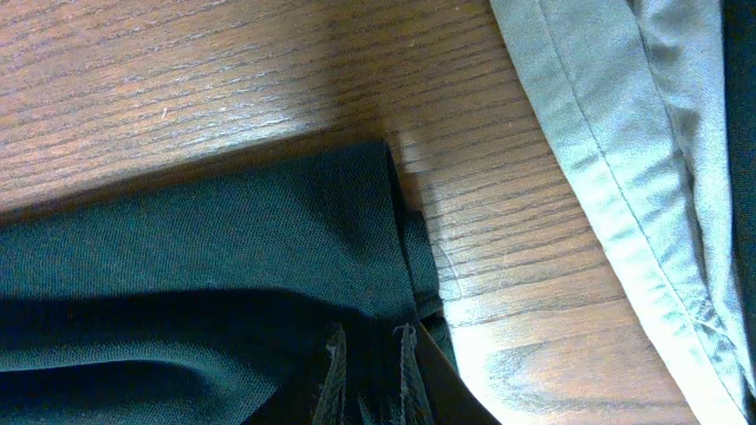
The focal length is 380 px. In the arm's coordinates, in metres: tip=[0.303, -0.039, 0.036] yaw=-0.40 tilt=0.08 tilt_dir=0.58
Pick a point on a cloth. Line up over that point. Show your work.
Cloth: at (618, 58)
Going straight down, the gripper lands at: (369, 275)
Gap right in the picture ~ 0.072 m
Gap up in the picture ~ 0.069 m
Picture right, in the arm's axes = (cos(yaw), sin(yaw)) = (cos(-0.40), sin(-0.40)) = (0.921, -0.389)
Picture up, in the arm's axes = (-sin(yaw), cos(yaw)) = (0.389, 0.921)
Move = gap right * picture right + gap up * picture up = 0.072 * (0.921, -0.389) + 0.069 * (0.389, 0.921) = (0.093, 0.036) m
Goal = tip + move = (0.303, -0.039) + (0.093, 0.036) = (0.396, -0.003) m
Distance to move = sqrt(0.093**2 + 0.036**2) = 0.100 m
Lined up to begin with (within 0.02 m)? 0.100 >= 0.02, so no
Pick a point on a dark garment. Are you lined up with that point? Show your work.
Dark garment: at (184, 289)
Going straight down, the gripper lands at: (369, 275)
Gap right in the picture ~ -0.066 m
Gap up in the picture ~ -0.010 m
Picture right, in the arm's axes = (cos(yaw), sin(yaw)) = (cos(-0.40), sin(-0.40)) = (0.921, -0.389)
Picture up, in the arm's axes = (-sin(yaw), cos(yaw)) = (0.389, 0.921)
Move = gap right * picture right + gap up * picture up = -0.066 * (0.921, -0.389) + (-0.010) * (0.389, 0.921) = (-0.065, 0.016) m
Goal = tip + move = (0.303, -0.039) + (-0.065, 0.016) = (0.238, -0.023) m
Distance to move = sqrt((-0.065)**2 + 0.016**2) = 0.067 m
Lined up (within 0.02 m)? 0.067 >= 0.02, so no
